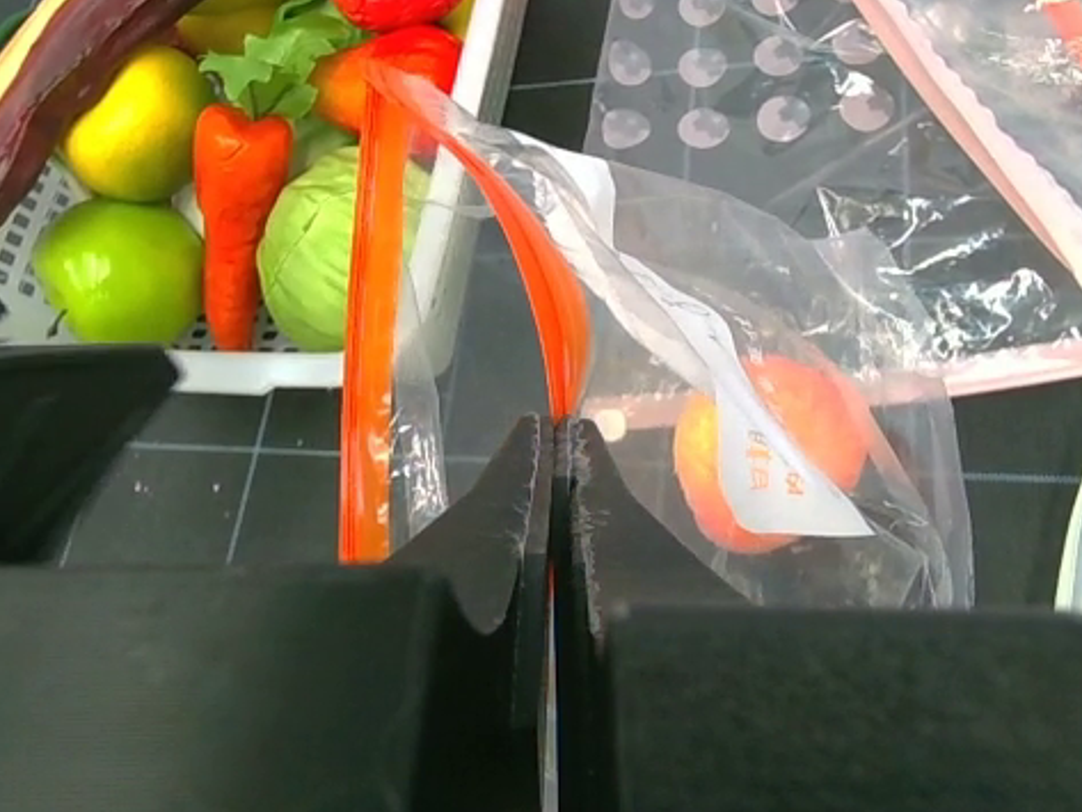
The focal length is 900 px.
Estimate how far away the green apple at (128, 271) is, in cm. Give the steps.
Physical size ≈ 7.4 cm
Opposite edges: (34, 269), (199, 274)
Size in pixels = √((199 − 34)² + (274 − 269)²) = 165 px
Distance from the camera = focal length × physical size ÷ size in pixels = 900 × 7.4 ÷ 165 = 40.4 cm
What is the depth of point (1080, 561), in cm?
32.6
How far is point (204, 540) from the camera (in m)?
0.448
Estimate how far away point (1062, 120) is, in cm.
37.3
